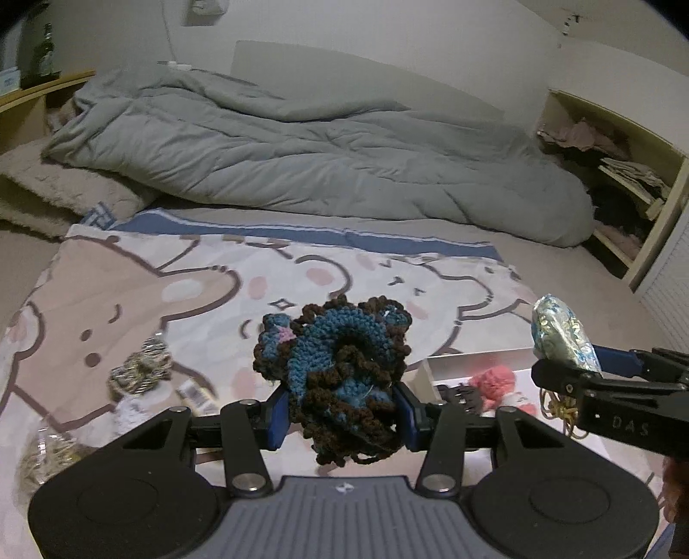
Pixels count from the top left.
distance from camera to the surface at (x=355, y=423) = 124 mm
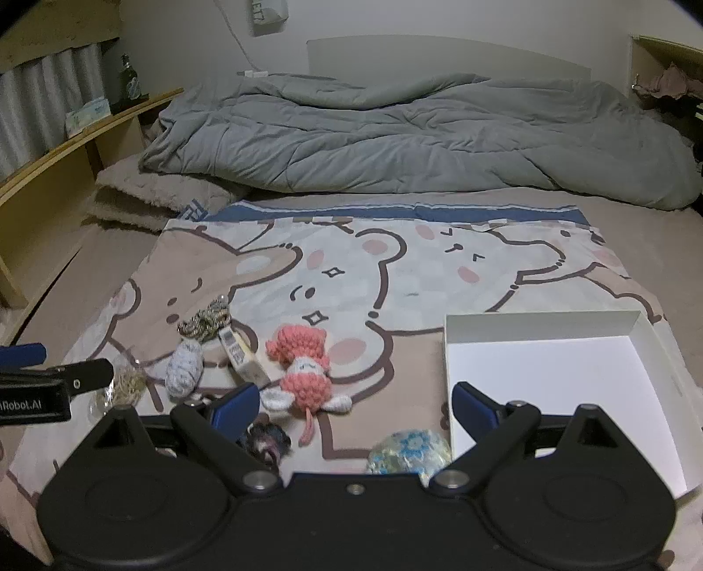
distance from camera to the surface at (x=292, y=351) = 376 mm
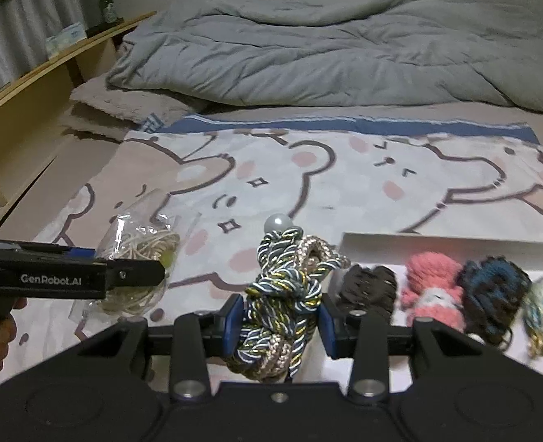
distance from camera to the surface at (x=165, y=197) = 552 mm
